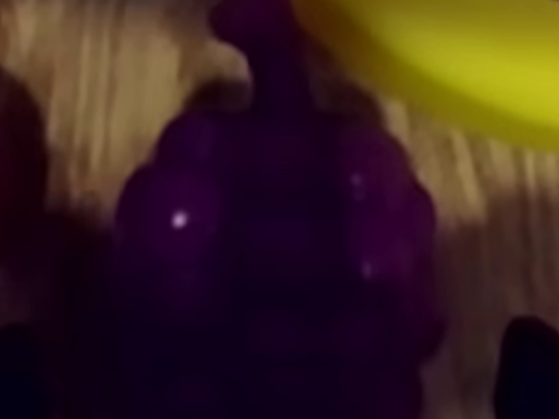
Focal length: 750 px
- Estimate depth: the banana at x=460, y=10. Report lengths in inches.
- 5.3 in.
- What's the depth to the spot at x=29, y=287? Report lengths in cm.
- 16.5 cm.
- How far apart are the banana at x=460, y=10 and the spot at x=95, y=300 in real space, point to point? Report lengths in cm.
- 10.2 cm.
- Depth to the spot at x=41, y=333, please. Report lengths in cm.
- 16.6 cm.
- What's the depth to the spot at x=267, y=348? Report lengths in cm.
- 12.3 cm.
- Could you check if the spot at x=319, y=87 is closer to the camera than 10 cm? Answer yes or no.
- No.
